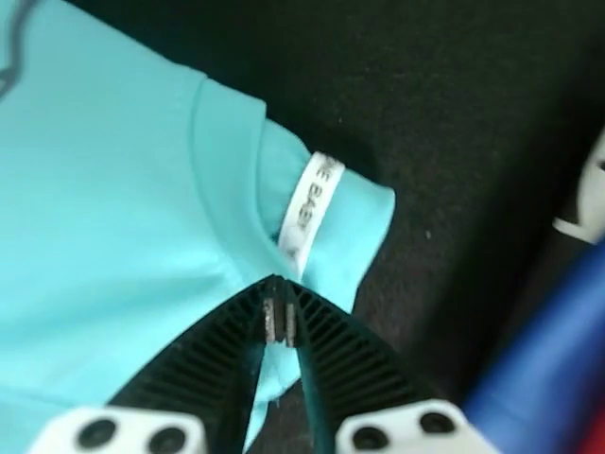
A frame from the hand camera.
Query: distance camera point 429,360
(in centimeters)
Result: 16.6 cm.
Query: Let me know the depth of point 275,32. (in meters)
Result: 0.130 m.
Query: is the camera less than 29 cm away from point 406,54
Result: Yes.
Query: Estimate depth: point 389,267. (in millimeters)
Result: 153 mm.
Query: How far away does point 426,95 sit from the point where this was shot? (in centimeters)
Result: 13.6 cm.
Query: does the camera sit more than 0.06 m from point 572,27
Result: Yes.
